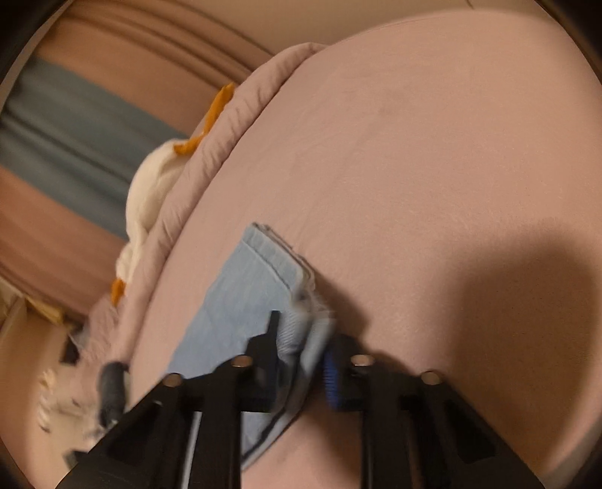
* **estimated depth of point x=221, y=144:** 50.5 cm
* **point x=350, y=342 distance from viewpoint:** 9.0 cm
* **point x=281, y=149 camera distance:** 24.5 cm
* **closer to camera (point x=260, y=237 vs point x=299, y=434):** point x=299, y=434
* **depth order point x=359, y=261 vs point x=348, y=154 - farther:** point x=348, y=154
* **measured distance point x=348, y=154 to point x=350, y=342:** 12.2 cm
